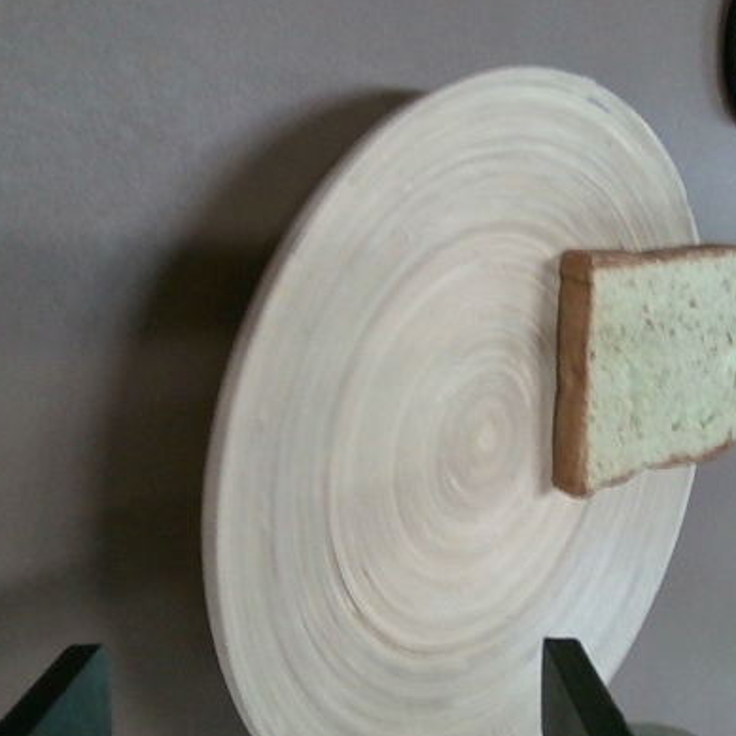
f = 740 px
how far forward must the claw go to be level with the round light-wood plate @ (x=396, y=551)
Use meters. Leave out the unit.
0.129
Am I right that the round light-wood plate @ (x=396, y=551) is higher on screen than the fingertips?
yes
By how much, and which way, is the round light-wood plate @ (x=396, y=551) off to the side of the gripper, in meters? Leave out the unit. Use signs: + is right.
+0.019
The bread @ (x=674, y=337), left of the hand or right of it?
right
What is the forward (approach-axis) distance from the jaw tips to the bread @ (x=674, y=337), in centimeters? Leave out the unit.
19.2
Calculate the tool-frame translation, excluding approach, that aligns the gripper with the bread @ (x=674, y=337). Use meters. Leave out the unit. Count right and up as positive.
[+0.153, +0.066]
